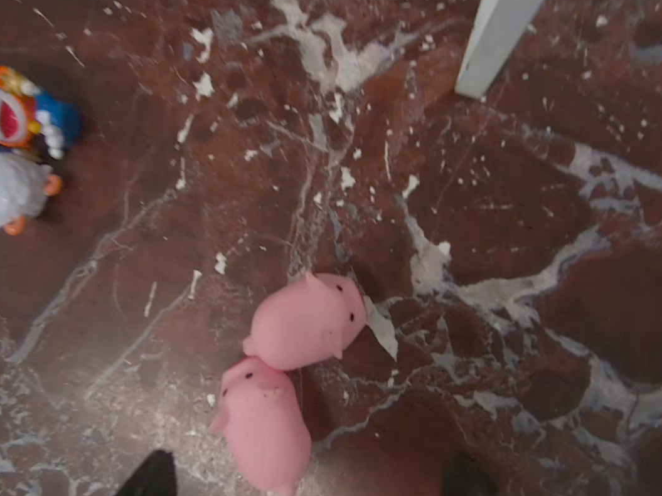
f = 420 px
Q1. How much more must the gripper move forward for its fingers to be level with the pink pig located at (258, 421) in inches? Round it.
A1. 2

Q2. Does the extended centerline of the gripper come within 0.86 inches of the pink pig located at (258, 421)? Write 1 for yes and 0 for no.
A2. 0

